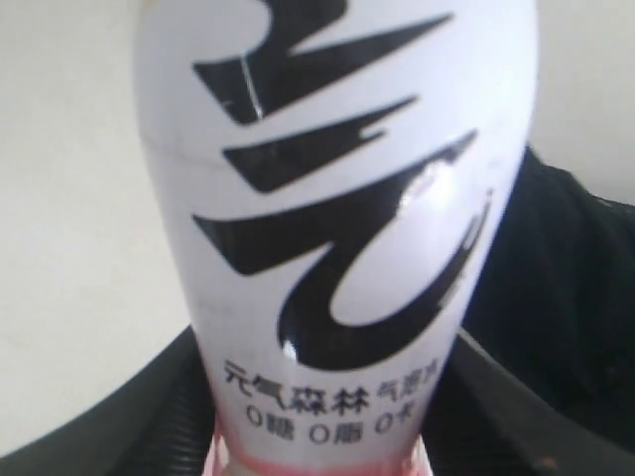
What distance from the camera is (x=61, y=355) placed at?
29.4 centimetres

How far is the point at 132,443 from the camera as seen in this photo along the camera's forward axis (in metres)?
0.067

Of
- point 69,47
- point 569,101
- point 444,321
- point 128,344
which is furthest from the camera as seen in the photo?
point 569,101

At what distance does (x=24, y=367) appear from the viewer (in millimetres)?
289

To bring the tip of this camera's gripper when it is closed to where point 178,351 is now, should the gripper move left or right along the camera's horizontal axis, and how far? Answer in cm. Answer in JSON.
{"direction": "left", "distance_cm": 2.7}

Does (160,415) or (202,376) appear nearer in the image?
(160,415)

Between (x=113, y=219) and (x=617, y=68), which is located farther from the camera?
(x=617, y=68)

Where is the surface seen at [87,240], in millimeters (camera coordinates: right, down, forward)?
(-134, 13, 290)

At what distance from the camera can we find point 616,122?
40.9 centimetres

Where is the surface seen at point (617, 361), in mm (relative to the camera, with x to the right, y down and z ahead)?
(193, 92, 317)

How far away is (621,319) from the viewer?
0.310 m

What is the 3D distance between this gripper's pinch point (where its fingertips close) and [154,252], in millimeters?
208

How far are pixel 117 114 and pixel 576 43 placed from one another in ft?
1.111

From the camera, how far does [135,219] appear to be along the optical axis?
0.297 m

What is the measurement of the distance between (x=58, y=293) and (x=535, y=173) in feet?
0.976

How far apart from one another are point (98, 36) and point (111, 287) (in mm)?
145

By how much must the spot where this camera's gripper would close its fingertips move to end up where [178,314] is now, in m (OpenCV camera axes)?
(-0.088, 0.030, 0.194)

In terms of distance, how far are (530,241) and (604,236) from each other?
5.1 cm

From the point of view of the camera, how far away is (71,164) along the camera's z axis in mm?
281

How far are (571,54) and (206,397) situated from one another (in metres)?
0.391

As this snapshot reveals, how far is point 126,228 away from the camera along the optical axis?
29.6cm

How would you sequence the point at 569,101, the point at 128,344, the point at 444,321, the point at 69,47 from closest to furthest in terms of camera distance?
the point at 444,321 → the point at 69,47 → the point at 128,344 → the point at 569,101

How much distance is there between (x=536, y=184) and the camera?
12.03 inches

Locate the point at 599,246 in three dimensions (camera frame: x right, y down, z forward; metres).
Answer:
(0.180, 0.018, 0.312)

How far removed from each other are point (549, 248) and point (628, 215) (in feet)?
0.241

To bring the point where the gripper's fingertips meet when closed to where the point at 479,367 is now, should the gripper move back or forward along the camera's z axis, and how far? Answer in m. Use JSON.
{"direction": "back", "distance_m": 0.028}

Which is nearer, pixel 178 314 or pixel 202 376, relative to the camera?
pixel 202 376
